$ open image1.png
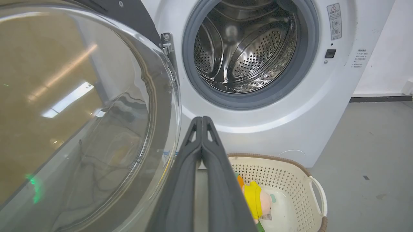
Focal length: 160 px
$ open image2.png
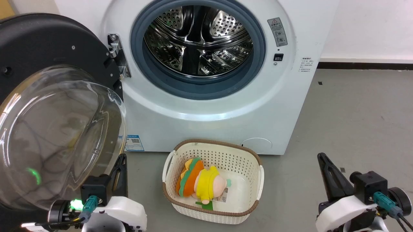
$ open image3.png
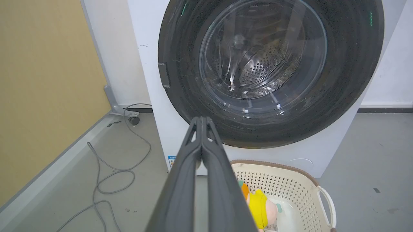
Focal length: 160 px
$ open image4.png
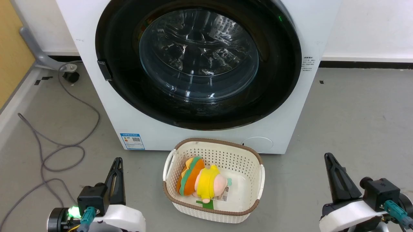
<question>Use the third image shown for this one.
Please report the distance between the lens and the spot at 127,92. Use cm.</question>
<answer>Somewhere near 110.3 cm.</answer>
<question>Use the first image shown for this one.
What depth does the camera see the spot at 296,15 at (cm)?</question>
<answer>The spot at 296,15 sits about 36.5 cm away.</answer>
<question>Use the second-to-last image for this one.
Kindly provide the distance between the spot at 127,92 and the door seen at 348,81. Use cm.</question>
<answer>It's about 115.3 cm.</answer>
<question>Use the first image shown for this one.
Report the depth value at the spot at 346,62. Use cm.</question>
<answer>Somewhere near 38.6 cm.</answer>
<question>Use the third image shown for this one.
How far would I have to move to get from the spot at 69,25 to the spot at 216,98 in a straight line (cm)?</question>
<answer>approx 85.2 cm</answer>
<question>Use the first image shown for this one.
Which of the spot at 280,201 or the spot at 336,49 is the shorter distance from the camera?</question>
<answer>Looks like the spot at 336,49.</answer>
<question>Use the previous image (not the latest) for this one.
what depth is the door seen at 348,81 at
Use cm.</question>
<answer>I'd say 35.9 cm.</answer>
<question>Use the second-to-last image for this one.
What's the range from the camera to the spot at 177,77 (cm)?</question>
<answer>Somewhere near 40.9 cm.</answer>
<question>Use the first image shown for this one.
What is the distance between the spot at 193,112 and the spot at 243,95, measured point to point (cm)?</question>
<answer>It's about 17.0 cm.</answer>
